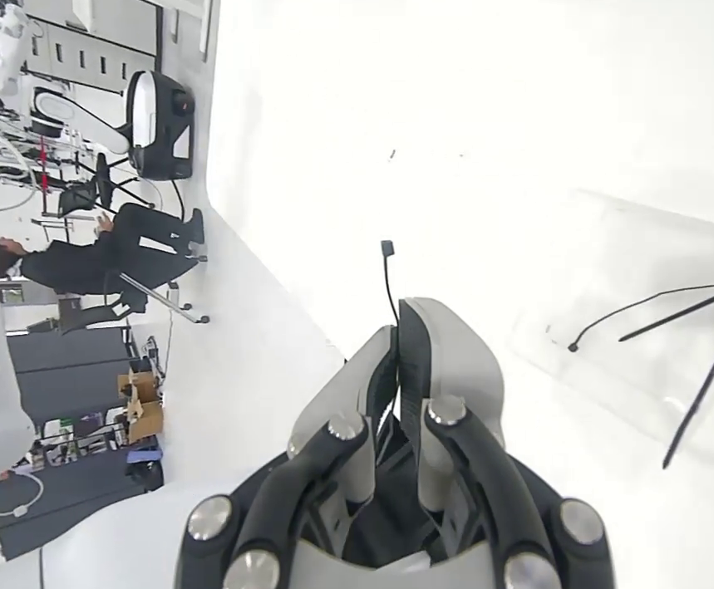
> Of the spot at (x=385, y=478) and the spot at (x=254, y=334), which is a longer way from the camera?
My answer is the spot at (x=254, y=334).
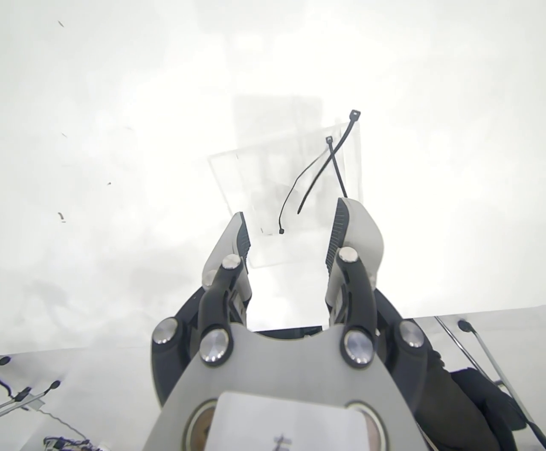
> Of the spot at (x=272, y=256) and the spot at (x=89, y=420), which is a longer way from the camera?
My answer is the spot at (x=89, y=420).
